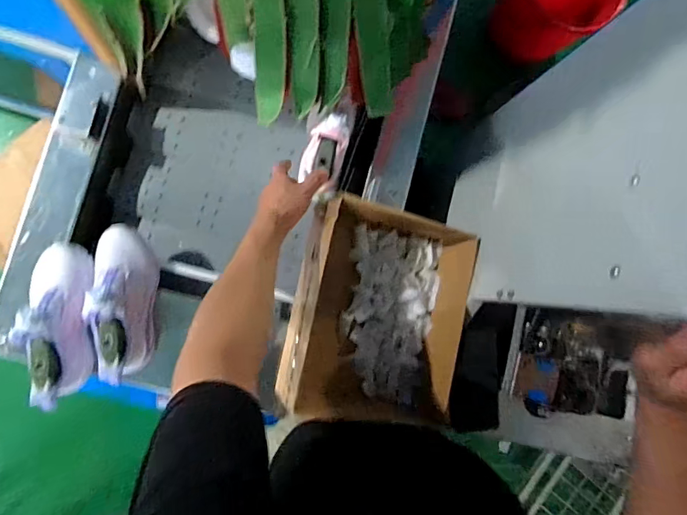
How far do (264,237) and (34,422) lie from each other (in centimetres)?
127.6

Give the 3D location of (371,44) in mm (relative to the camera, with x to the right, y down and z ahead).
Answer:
(42, -322, 678)

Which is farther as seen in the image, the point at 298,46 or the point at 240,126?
the point at 240,126

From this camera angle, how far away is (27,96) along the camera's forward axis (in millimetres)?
1410

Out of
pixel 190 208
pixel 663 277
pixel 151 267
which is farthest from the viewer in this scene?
pixel 190 208

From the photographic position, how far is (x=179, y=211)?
80.6 cm

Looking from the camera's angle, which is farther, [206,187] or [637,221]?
[206,187]

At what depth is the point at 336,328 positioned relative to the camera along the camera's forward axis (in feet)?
2.45

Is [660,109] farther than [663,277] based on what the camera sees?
Yes

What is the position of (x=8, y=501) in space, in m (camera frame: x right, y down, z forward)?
(-0.989, 0.721, 1.320)

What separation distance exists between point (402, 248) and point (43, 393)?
0.58m

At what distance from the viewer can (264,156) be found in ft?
2.67

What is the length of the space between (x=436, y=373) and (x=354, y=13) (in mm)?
570

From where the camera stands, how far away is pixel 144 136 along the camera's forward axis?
2.611 ft

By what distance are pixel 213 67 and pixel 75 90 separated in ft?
0.73

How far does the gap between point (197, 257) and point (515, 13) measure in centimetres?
126.7

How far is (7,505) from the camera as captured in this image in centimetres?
131.8

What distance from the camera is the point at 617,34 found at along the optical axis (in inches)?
20.62

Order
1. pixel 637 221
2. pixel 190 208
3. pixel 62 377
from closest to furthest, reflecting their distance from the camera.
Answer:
pixel 637 221 → pixel 62 377 → pixel 190 208

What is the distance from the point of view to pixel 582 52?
582mm

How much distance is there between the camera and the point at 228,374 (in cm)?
42.0

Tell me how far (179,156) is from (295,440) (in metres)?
0.53

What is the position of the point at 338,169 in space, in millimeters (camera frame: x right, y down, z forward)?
(-8, -149, 760)
